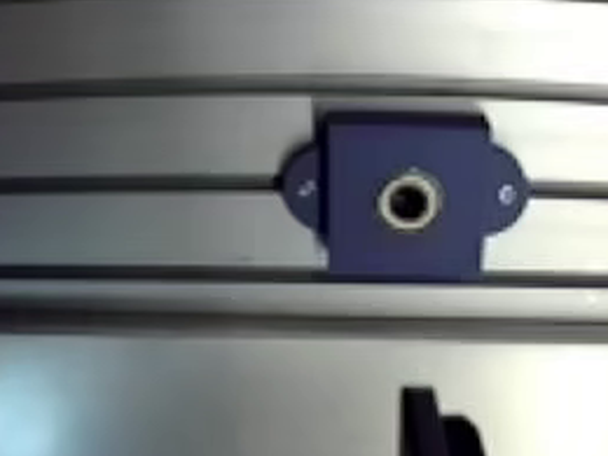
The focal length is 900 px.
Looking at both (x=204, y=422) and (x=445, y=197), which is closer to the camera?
(x=445, y=197)

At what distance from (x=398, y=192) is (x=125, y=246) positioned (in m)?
0.15

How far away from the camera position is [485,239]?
448 mm

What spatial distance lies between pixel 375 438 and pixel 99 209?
0.641ft

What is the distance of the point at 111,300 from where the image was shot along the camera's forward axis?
0.48 meters

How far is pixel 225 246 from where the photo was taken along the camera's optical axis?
18.06 inches

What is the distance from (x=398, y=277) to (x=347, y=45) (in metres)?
0.12

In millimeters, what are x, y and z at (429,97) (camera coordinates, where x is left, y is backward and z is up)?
(-59, -422, 63)

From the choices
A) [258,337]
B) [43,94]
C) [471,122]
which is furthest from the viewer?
[258,337]

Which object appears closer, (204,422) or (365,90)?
(365,90)

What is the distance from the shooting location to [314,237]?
0.45 metres

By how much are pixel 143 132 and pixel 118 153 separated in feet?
0.06

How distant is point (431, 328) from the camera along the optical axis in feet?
1.52

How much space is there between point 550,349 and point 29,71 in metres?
0.30

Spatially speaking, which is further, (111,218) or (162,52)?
(111,218)

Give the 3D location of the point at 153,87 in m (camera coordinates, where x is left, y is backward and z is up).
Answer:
(0.074, -0.433, 0.069)

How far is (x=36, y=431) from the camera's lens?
0.50 m

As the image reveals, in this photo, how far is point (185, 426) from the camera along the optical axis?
492 millimetres

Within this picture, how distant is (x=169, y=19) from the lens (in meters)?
0.41

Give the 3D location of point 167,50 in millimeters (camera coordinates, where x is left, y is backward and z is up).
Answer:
(65, -420, 85)

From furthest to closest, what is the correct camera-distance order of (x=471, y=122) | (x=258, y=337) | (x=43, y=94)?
(x=258, y=337), (x=43, y=94), (x=471, y=122)

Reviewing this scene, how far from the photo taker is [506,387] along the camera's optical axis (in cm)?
46.8

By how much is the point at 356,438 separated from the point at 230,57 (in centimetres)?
21.9
